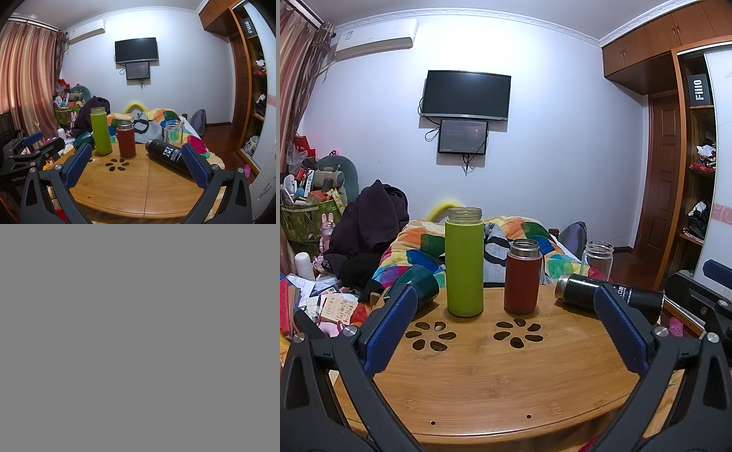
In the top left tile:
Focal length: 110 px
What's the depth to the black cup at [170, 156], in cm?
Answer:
28.1 cm
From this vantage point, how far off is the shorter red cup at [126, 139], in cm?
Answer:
35.4 cm
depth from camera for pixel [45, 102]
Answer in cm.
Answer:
139.6 cm
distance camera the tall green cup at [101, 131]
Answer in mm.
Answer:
371 mm
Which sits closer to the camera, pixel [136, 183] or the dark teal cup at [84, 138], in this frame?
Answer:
pixel [136, 183]
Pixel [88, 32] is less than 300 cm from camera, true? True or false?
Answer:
true
